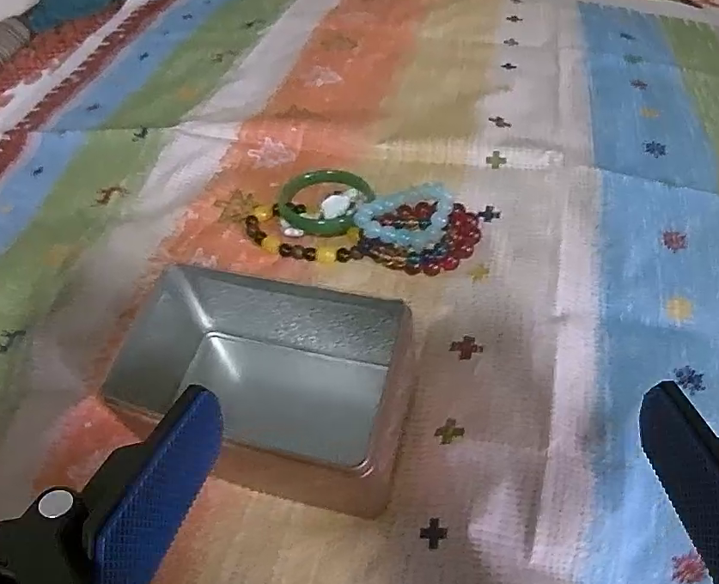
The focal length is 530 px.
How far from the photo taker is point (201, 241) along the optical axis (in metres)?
0.383

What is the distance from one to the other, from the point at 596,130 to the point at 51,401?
0.481 meters

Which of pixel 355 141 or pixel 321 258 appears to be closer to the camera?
pixel 321 258

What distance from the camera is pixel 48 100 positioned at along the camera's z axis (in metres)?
0.581

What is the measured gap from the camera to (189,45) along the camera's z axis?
60.3cm

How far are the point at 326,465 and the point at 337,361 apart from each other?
0.342 ft

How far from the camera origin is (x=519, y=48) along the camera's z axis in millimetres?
516

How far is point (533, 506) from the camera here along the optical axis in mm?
237

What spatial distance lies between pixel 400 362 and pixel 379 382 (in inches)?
2.29

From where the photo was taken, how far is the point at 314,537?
247 mm

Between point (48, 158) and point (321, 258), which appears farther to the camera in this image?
point (48, 158)

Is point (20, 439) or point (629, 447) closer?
point (629, 447)

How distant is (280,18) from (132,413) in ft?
1.817

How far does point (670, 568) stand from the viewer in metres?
0.207

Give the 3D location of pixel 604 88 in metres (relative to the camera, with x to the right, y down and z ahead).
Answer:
(0.241, -0.204, 0.459)

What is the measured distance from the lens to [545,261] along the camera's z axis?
0.338 meters

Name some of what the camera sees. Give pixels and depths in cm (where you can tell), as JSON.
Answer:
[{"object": "striped cloth", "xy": [700, 204], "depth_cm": 34.8}, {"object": "light blue bead bracelet", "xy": [395, 228]}, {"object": "green bangle", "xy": [303, 182]}, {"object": "yellow-and-brown bead string", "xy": [305, 252]}, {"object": "open silver tin box", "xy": [167, 320], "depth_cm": 28.8}]

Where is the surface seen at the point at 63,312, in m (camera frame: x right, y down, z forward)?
(-0.220, 0.019, 0.348)
